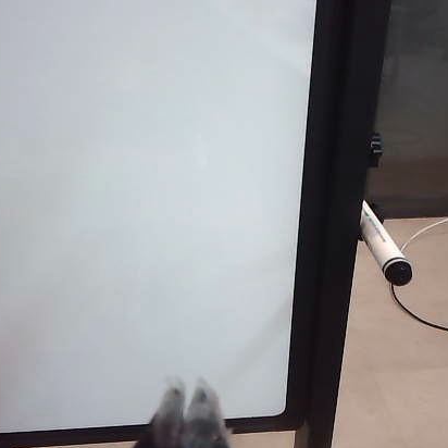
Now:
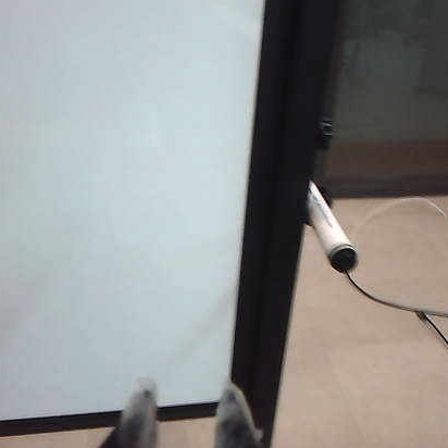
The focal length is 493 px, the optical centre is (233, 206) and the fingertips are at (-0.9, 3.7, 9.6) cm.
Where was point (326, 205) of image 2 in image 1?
[378, 221]
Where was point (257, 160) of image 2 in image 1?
[310, 179]
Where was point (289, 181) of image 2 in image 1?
[342, 198]
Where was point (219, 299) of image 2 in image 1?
[273, 316]
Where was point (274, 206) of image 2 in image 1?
[327, 222]
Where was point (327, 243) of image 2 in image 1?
[381, 256]
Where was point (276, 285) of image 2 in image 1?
[332, 301]
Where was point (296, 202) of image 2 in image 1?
[348, 219]
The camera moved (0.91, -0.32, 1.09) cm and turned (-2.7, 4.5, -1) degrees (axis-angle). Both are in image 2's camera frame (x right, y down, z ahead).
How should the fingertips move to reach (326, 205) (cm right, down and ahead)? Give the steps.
In image 1: (378, 221)
Lens distortion: small
With the camera's turn undone = (378, 221) rotated by (2.7, -4.5, 1) degrees = (337, 200)
Parallax in x = 337 − 326 = 11 px
Pixels from centre = 337 − 233 = 104 px
Depth = (focal length × move right − pixels from centre × move ahead) ÷ parallax = (493 × 0.91 − 104 × 1.09) ÷ 11 = (448.63 − 113.36) ÷ 11 = 335.27 ÷ 11 = 30.5 cm
Right of the camera = (x − centre x) × depth ÷ focal length = (326 − 233) × 30.5 ÷ 493 = 5.8 cm
Down from the camera = (y − centre y) × depth ÷ focal length = (205 − 206) × 30.5 ÷ 493 = -0.1 cm
Offset = (right, down, depth) − fingertips = (5.8, -0.1, 30.5) − (-0.9, 3.7, 9.6) = (6.7, -3.8, 20.9) cm
Would closing now pinch that exact spot? no
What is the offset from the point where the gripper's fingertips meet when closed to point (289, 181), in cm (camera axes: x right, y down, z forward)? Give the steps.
In image 1: (342, 198)
Lens distortion: small
With the camera's turn undone = (342, 198) rotated by (2.7, -4.5, 1) degrees = (302, 177)
Parallax in x = 302 − 289 = 13 px
Pixels from centre = 302 − 233 = 69 px
Depth = (focal length × move right − pixels from centre × move ahead) ÷ parallax = (493 × 0.91 − 69 × 1.09) ÷ 13 = (448.63 − 75.21) ÷ 13 = 373.42 ÷ 13 = 28.7 cm
Right of the camera = (x − centre x) × depth ÷ focal length = (289 − 233) × 28.7 ÷ 493 = 3.3 cm
Down from the camera = (y − centre y) × depth ÷ focal length = (181 − 206) × 28.7 ÷ 493 = -1.5 cm
Offset = (right, down, depth) − fingertips = (3.3, -1.5, 28.7) − (-0.9, 3.7, 9.6) = (4.2, -5.2, 19.1) cm
Would closing now pinch that exact spot? no
